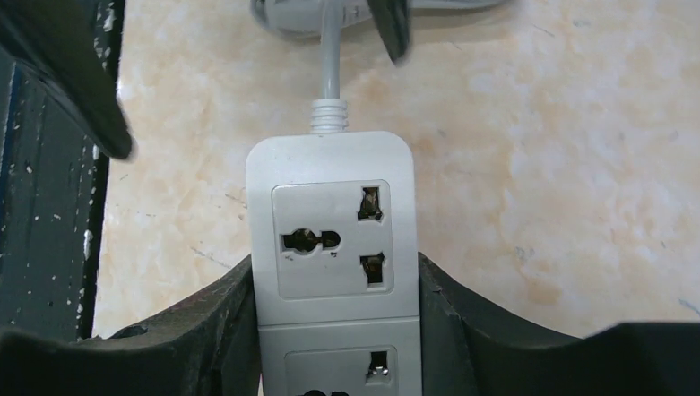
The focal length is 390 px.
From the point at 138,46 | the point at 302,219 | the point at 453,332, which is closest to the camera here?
the point at 453,332

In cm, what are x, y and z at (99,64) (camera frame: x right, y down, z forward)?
(-8.1, -4.3, 12.5)

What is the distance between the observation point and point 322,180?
11.3 cm

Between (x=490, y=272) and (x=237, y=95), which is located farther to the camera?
(x=237, y=95)

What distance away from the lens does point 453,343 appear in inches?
3.40

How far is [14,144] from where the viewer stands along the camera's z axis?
0.867 feet

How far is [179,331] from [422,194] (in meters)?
0.186

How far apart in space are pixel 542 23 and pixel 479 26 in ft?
0.132

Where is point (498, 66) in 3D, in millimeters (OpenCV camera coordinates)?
(96, -84, 249)

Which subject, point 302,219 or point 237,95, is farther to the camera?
point 237,95

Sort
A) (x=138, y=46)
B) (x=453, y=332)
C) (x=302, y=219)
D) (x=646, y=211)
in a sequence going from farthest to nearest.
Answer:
(x=138, y=46), (x=646, y=211), (x=302, y=219), (x=453, y=332)

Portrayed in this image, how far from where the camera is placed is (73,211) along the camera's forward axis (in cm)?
25.5

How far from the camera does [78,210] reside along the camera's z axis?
255 mm

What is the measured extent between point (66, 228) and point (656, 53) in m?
0.396

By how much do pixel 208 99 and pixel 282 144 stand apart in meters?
0.174

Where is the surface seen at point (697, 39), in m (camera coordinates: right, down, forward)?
(0.219, -0.100, 0.241)

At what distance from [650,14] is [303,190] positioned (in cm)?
27.1

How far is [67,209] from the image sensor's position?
0.838 ft

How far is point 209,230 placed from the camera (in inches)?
9.73

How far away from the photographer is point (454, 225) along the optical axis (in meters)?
0.235

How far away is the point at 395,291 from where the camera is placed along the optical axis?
0.114 m

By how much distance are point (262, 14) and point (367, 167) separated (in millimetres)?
196

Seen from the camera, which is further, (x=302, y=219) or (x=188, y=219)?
(x=188, y=219)
